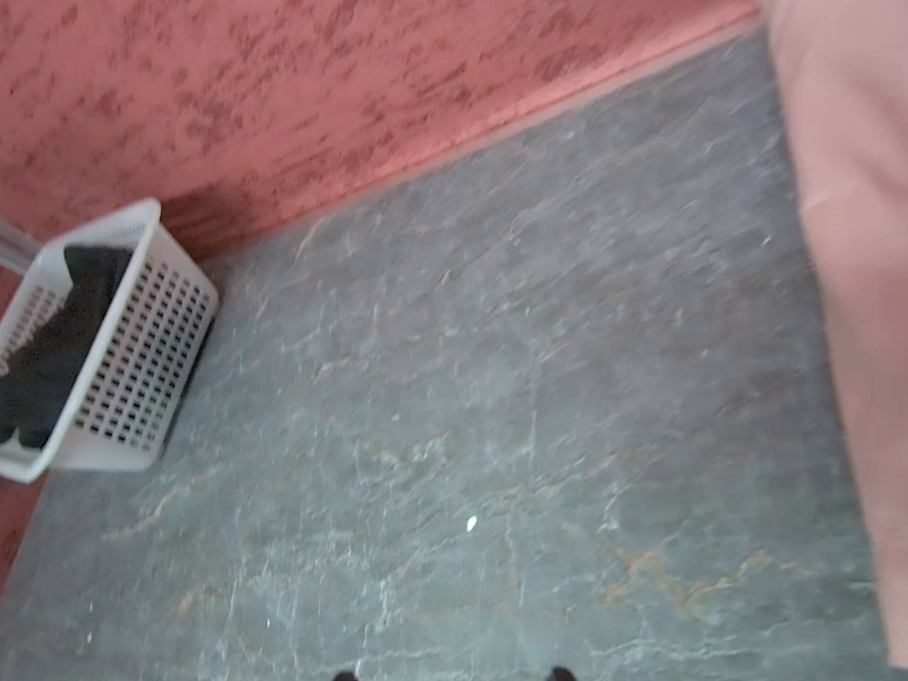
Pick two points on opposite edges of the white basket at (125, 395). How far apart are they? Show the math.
Actual size ≈ 23.9 cm
Edges: (36, 477), (159, 214)
Size in the image = √((159 − 36)² + (477 − 214)²) = 290 px
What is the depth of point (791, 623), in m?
0.208
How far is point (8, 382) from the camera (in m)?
0.510
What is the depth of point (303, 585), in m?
0.363
